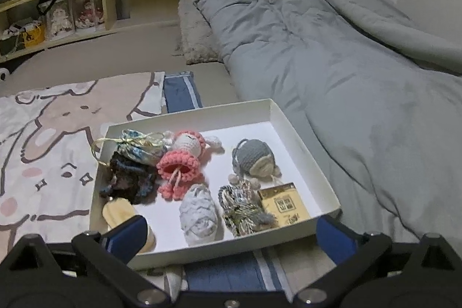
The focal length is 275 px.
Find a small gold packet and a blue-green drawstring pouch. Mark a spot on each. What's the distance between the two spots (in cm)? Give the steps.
Small gold packet: pixel (282, 202), depth: about 35.3 cm
Blue-green drawstring pouch: pixel (138, 145), depth: about 38.3 cm
Gap in the image plane: about 21.6 cm
Depth gap = 38.3 - 35.3 = 3.0 cm
Distance = sqrt(gap in the image plane^2 + depth gap^2) = sqrt(21.6^2 + 3.0^2) = 21.8 cm
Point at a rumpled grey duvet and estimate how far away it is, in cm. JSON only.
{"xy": [394, 86], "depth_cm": 40.5}
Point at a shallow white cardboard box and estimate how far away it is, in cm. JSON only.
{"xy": [306, 153], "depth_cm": 40.2}
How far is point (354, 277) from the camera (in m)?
0.06
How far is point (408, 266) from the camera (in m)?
0.06
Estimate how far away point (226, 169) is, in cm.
43.7
